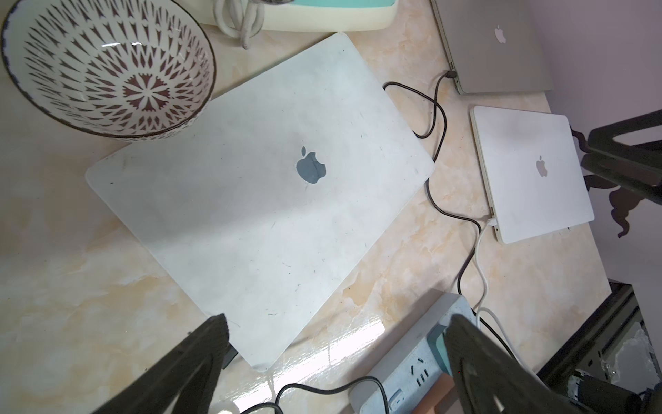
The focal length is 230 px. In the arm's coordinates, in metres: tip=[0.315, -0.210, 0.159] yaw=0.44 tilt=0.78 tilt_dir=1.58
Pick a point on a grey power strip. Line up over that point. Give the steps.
Grey power strip: pixel (404, 362)
Where the gripper would land: (278, 291)
Error right in the image ≈ 0.129 m
Error up in the image ≈ -0.069 m
Image right, in the arm's axes = (cos(yaw), sin(yaw)) = (cos(0.44), sin(0.44)) = (0.905, 0.426)
Image up, in the arm's axes = (-sin(yaw), cos(yaw)) = (-0.426, 0.905)
Move = error right * image right + error up * image up = 0.129 * (0.905, 0.426) + (-0.069) * (-0.426, 0.905) = (0.146, -0.007) m
New position = tip + move = (0.315, -0.210) + (0.146, -0.007) = (0.461, -0.217) m
Length of the move = sqrt(0.146^2 + (-0.007)^2) = 0.146 m
Lined up to begin with (within 0.02 m)? 0.146 >= 0.02, so no
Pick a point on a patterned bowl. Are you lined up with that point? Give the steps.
Patterned bowl: pixel (107, 71)
Where the gripper would land: (278, 291)
Error right in the image ≈ -0.144 m
Error up in the image ≈ 0.164 m
Image right, in the arm's axes = (cos(yaw), sin(yaw)) = (cos(0.44), sin(0.44)) = (0.905, 0.426)
Image up, in the arm's axes = (-sin(yaw), cos(yaw)) = (-0.426, 0.905)
Move = error right * image right + error up * image up = -0.144 * (0.905, 0.426) + 0.164 * (-0.426, 0.905) = (-0.200, 0.087) m
New position = tip + move = (0.315, -0.210) + (-0.200, 0.087) = (0.115, -0.123) m
Length of the move = sqrt((-0.200)^2 + 0.087^2) = 0.218 m
Lined up (within 0.02 m)? 0.218 >= 0.02, so no
